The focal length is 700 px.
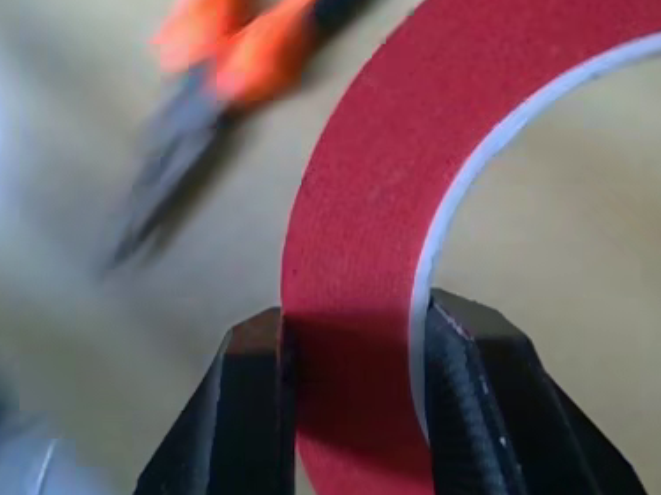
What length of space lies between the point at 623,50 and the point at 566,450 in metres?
0.053

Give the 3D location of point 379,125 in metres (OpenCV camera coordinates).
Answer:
(0.006, -0.016, 0.094)

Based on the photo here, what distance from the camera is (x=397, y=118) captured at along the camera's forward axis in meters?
0.094

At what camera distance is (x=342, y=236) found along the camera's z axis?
0.311 feet

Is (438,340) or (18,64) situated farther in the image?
(18,64)

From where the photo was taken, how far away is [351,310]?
0.311 feet

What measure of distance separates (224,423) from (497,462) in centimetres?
2.6

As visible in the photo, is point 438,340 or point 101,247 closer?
point 438,340

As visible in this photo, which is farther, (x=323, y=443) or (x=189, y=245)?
(x=189, y=245)

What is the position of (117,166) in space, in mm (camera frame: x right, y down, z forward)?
(-73, -28, 235)

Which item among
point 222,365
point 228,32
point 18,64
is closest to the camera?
point 222,365

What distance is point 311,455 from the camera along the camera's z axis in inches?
3.79

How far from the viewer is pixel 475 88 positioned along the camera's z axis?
92 millimetres

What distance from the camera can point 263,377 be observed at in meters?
0.075

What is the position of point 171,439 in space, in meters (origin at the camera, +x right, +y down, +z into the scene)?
(-0.017, 0.020, 0.072)

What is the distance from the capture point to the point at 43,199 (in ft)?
0.807

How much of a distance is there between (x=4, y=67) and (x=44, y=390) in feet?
0.401

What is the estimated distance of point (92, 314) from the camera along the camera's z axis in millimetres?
234

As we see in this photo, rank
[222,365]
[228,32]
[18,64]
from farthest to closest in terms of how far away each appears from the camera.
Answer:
[18,64]
[228,32]
[222,365]

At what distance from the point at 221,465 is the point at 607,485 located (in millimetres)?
35

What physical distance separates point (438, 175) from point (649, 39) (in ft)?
0.103

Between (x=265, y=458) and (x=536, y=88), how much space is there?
0.059 metres

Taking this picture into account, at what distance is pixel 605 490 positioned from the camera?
6.3cm
